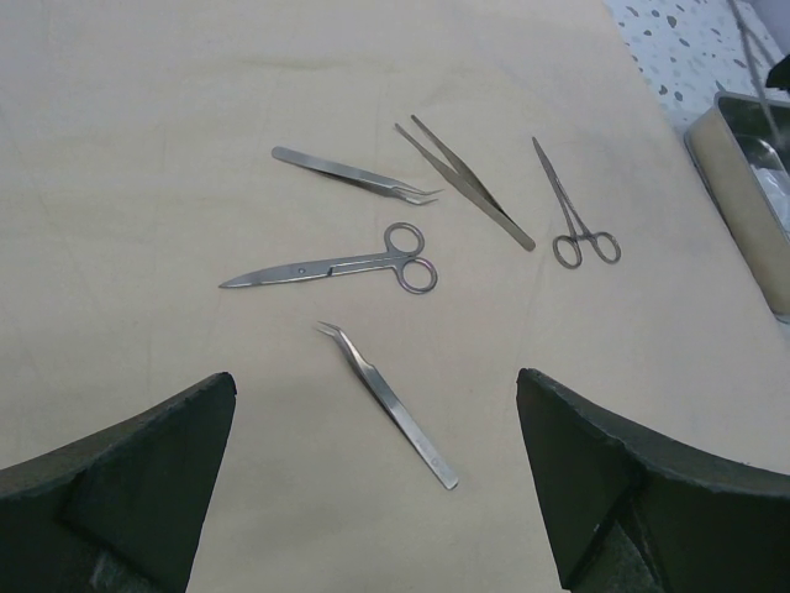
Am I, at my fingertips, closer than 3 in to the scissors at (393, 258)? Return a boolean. False
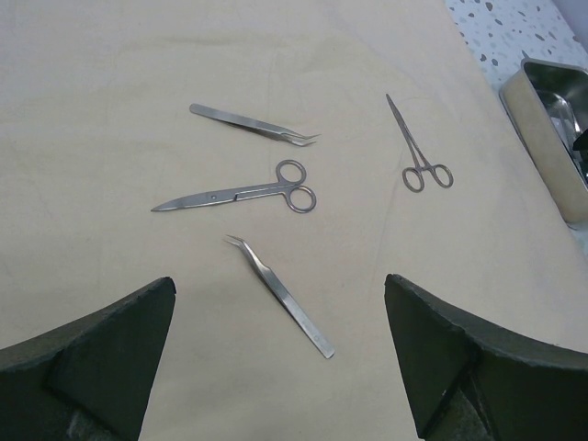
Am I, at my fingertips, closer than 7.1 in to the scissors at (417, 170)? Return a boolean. False
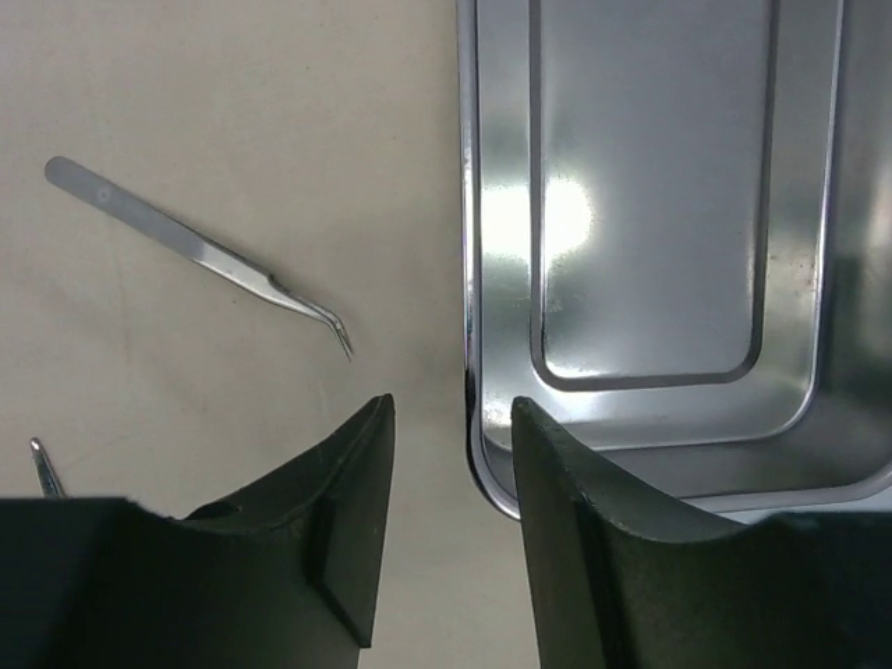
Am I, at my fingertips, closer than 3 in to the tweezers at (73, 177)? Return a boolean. False
